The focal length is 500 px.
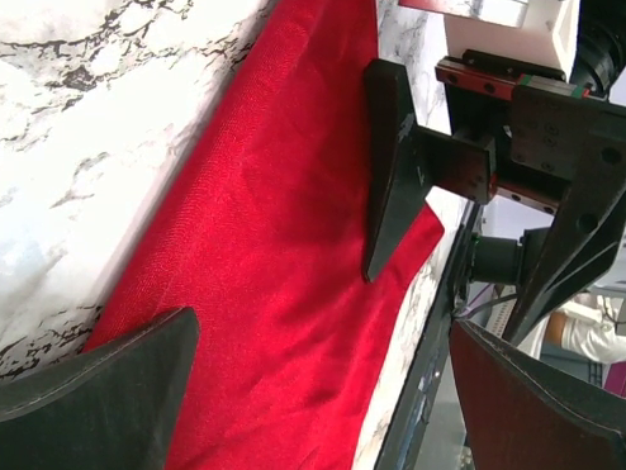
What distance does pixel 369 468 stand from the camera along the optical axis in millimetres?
369

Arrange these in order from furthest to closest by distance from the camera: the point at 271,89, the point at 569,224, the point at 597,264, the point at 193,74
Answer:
the point at 597,264, the point at 569,224, the point at 271,89, the point at 193,74

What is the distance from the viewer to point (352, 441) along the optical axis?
29.6cm

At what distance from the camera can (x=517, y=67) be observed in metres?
0.225

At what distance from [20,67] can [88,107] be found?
17 mm

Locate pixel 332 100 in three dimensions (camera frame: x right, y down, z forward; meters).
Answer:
(0.009, -0.061, 0.229)

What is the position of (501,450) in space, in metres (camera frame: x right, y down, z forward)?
(0.041, 0.046, 0.102)

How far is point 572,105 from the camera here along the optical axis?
0.204m

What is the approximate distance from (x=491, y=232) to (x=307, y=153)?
0.773m

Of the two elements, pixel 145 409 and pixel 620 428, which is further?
pixel 145 409

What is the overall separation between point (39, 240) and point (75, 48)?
43 millimetres

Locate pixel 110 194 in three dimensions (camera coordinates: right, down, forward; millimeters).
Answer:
(-50, -10, 126)

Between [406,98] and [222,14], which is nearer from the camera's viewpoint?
[222,14]

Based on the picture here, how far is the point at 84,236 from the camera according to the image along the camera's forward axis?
0.120m

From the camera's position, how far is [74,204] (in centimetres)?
11.7

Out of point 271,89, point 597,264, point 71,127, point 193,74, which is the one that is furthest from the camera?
point 597,264

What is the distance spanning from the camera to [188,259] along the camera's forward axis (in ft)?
0.498

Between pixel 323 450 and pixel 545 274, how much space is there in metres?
0.147

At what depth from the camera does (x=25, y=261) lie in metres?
0.107

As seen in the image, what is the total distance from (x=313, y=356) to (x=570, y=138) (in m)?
0.155

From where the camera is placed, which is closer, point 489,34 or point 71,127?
point 71,127

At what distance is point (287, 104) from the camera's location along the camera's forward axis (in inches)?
7.66

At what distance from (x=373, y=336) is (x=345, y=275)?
67 millimetres
